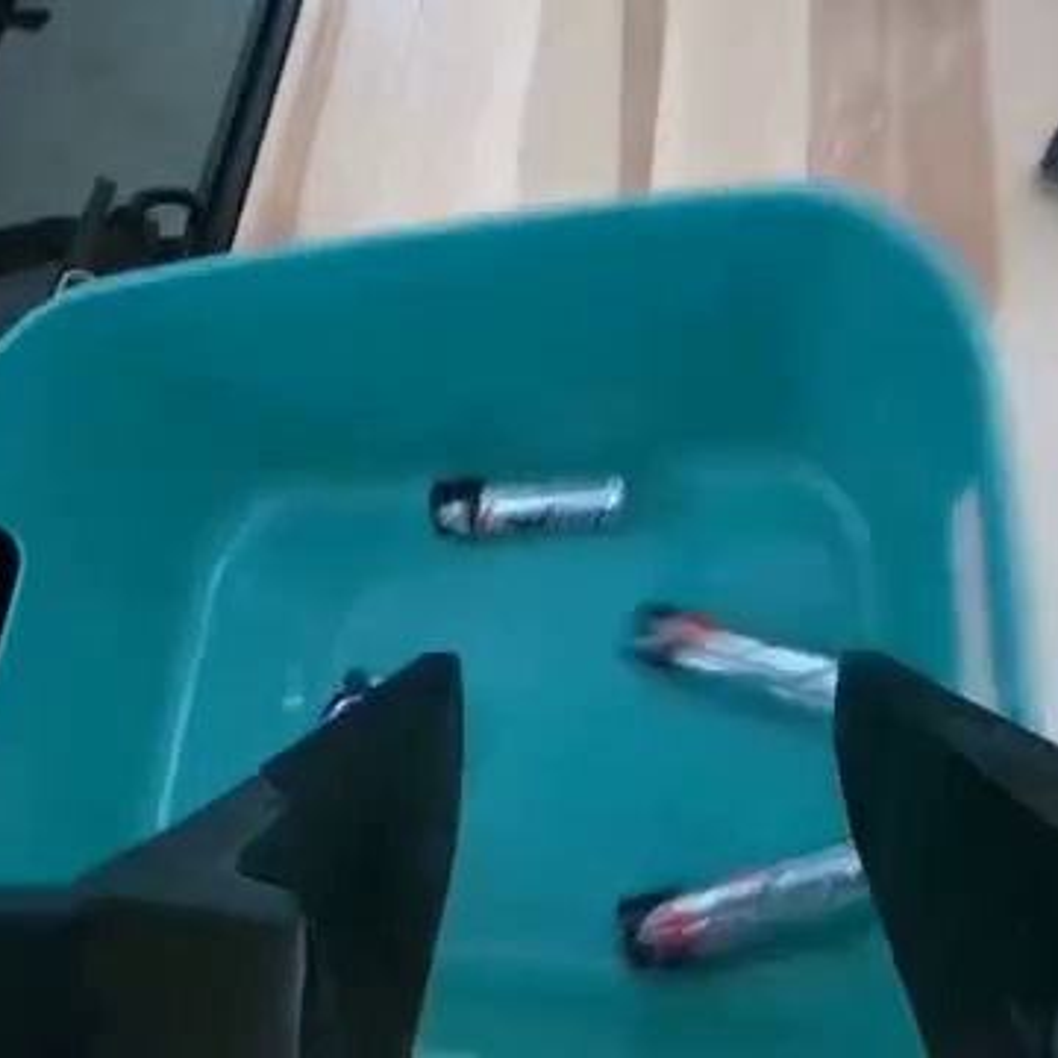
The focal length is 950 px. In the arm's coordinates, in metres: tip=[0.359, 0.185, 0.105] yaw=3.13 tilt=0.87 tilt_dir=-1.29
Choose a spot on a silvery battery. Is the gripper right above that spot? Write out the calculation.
Silvery battery: pixel (680, 642)
Spot straight below the gripper: (768, 829)
Gap right in the picture: about -0.015 m
Gap up in the picture: about 0.041 m
Picture right, in the arm's axes = (cos(yaw), sin(yaw)) = (cos(3.13), sin(3.13)) = (-1.000, 0.012)
Picture up, in the arm's axes = (-sin(yaw), cos(yaw)) = (-0.012, -1.000)
Move = gap right * picture right + gap up * picture up = -0.015 * (-1.000, 0.012) + 0.041 * (-0.012, -1.000) = (0.015, -0.041) m
Target = tip + move = (0.359, 0.185) + (0.015, -0.041) = (0.374, 0.144) m
Length of the move = sqrt(0.015^2 + (-0.041)^2) = 0.044 m
Lined up (within 0.02 m)? 0.044 >= 0.02, so no
